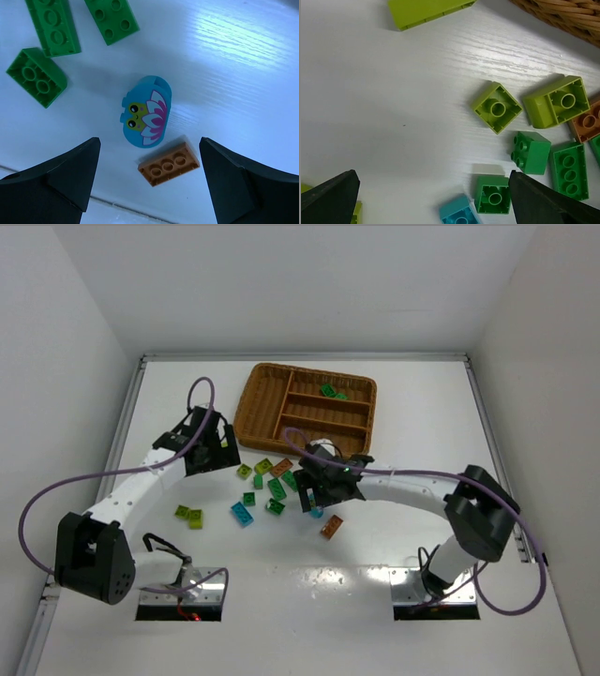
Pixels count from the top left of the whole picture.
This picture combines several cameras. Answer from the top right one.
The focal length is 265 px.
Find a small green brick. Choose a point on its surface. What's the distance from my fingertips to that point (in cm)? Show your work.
Where the fingertips would meet: at (432, 176), depth ≈ 14.9 cm
Small green brick: at (491, 194), depth ≈ 24.8 cm
Ahead = object depth - fingertip depth = 24.8 - 14.9 = 9.9 cm
Right of the fingertips ≈ 5.1 cm
Down from the fingertips ≈ 2.9 cm
Total distance = √(ahead² + right² + down²) = √(9.9² + 5.1² + 2.9²) = 11.5 cm
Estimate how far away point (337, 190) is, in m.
0.122
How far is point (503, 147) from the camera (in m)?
0.256
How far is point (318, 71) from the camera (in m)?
0.220
